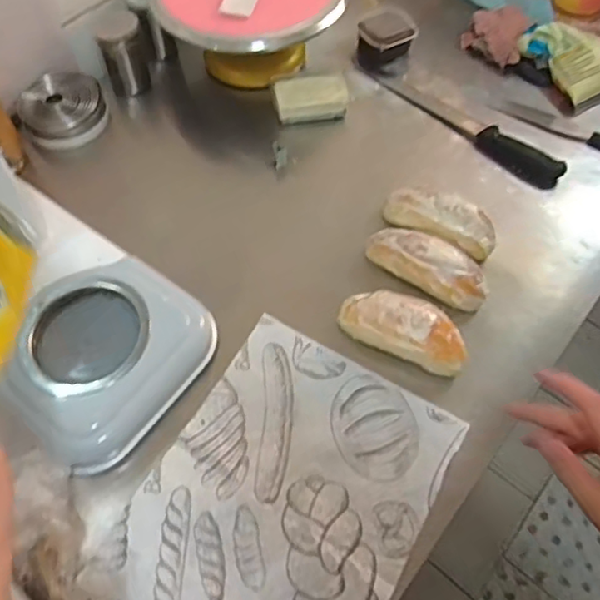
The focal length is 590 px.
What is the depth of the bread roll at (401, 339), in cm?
66.3
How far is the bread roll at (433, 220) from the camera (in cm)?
75.4
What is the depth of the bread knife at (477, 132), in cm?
89.2
